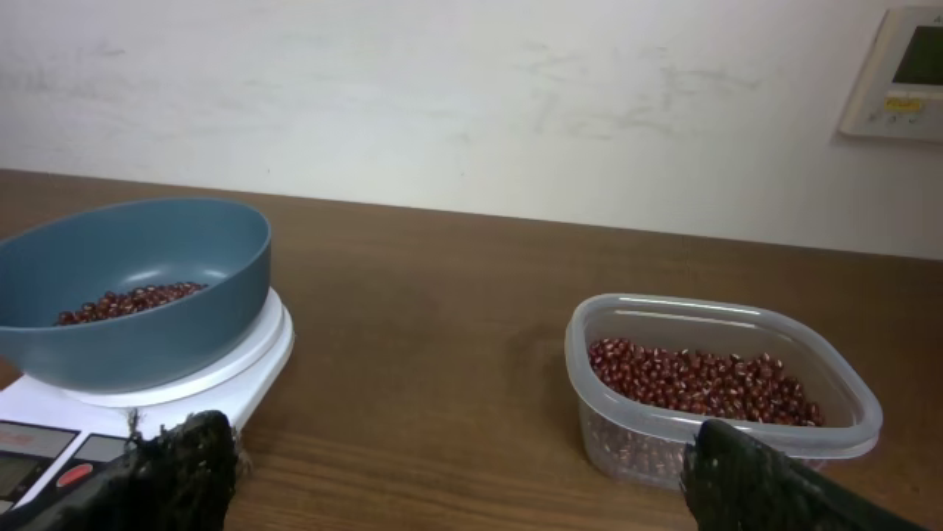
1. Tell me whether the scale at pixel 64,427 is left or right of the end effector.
Left
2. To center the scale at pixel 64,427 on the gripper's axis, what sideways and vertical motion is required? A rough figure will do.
24 cm left, then 13 cm down
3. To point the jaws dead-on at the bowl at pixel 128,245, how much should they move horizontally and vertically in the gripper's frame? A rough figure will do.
26 cm left, then 6 cm down
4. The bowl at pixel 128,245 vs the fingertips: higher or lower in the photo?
Higher
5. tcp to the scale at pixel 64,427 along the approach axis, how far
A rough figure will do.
14 cm
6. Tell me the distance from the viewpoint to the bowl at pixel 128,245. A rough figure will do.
36 cm
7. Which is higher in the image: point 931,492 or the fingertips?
The fingertips
